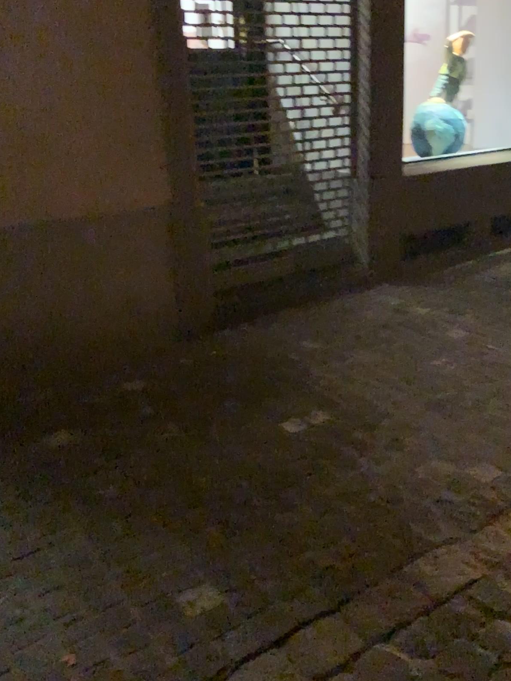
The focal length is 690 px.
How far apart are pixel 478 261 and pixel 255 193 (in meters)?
1.66

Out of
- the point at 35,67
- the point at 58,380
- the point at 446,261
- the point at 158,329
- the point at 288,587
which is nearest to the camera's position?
the point at 288,587

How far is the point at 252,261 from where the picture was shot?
13.2 ft

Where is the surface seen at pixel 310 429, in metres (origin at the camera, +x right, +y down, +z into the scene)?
(0.22, 0.35, 2.75)

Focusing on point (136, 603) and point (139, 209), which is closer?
point (136, 603)

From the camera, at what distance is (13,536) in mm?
2284

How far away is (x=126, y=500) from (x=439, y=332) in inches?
73.6

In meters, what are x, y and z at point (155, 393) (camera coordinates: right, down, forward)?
(-0.45, 0.24, 3.14)

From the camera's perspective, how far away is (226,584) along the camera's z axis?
202cm

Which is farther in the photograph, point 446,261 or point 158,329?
point 446,261

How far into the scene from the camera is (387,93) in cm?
399

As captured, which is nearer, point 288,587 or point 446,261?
point 288,587

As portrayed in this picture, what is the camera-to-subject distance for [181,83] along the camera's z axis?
10.9 feet

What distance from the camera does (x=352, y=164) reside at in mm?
4154

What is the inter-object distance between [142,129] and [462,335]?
1.88 m

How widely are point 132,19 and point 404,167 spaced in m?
2.04

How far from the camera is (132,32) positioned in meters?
3.11

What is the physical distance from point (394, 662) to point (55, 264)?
2.26 metres

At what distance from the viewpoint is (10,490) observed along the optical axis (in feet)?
8.28

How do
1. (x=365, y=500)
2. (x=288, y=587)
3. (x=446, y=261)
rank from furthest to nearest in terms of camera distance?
(x=446, y=261) > (x=365, y=500) > (x=288, y=587)

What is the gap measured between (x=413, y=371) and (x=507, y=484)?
88 centimetres

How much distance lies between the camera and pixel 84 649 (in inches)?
72.9

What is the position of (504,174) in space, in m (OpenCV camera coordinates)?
(1.80, -1.20, 4.87)
